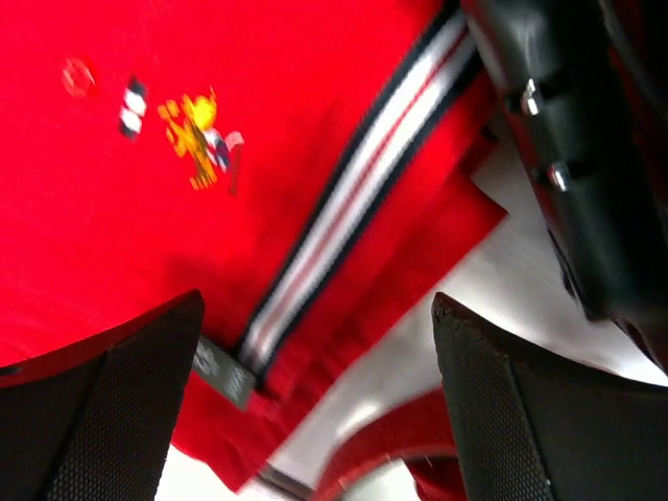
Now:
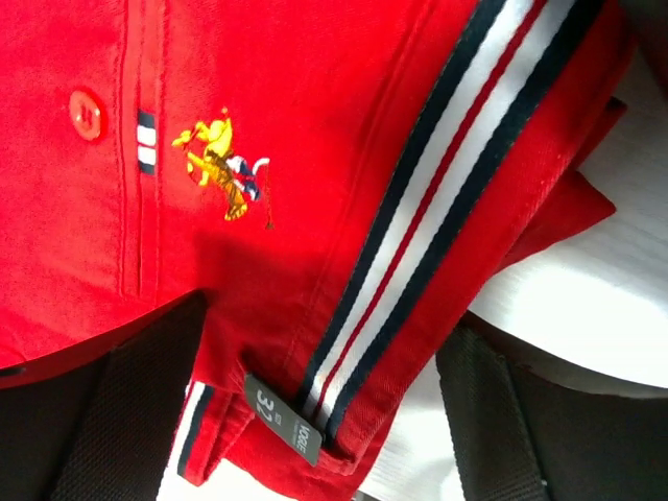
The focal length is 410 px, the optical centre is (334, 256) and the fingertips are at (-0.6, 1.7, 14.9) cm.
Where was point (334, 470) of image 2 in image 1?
[261, 413]
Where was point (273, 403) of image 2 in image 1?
[213, 354]
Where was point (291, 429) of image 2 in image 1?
[226, 376]
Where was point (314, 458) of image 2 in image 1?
[244, 402]
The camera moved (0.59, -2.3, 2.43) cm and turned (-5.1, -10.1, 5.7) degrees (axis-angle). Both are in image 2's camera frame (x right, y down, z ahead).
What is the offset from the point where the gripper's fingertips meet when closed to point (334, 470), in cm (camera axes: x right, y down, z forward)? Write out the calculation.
Same point in image 1: (261, 413)
Lens distortion: small
With the camera's turn undone = (261, 413) rotated by (5.1, 10.1, -5.7) degrees = (348, 373)
Disparity in y = 373 - 470 = -97 px
Pixels from centre = 373 - 256 = 117 px
Depth = (focal length · move down - pixels from centre · move ahead) / disparity = (410 · (-2.3) - 117 · 2.43) / (-97) = (-943 - 284.31) / (-97) = -1227.31 / (-97) = 12.7 cm
Right of the camera = (x - centre x) · depth / focal length = (334 - 334) · 12.7 / 410 = 0.0 cm
Down from the camera = (y - centre y) · depth / focal length = (470 - 256) · 12.7 / 410 = 6.6 cm
Offset = (right, down, depth) - fingertips = (0.0, 6.6, 12.7) - (-0.6, 1.7, 14.9) = (0.6, 4.9, -2.2) cm
Is that point where the fingertips would close? no
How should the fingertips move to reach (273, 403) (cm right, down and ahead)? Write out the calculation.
Same point in image 1: (213, 354)
Lens distortion: small
With the camera's turn undone = (213, 354) rotated by (5.1, 10.1, -5.7) degrees = (298, 321)
Disparity in y = 321 - 403 = -82 px
Pixels from centre = 321 - 256 = 65 px
Depth = (focal length · move down - pixels from centre · move ahead) / disparity = (410 · (-2.3) - 65 · 2.43) / (-82) = (-943 - 157.95) / (-82) = -1100.95 / (-82) = 13.4 cm
Right of the camera = (x - centre x) · depth / focal length = (273 - 334) · 13.4 / 410 = -2.0 cm
Down from the camera = (y - centre y) · depth / focal length = (403 - 256) · 13.4 / 410 = 4.8 cm
Offset = (right, down, depth) - fingertips = (-2.0, 4.8, 13.4) - (-0.6, 1.7, 14.9) = (-1.4, 3.1, -1.5) cm
Is that point where the fingertips would close? maybe
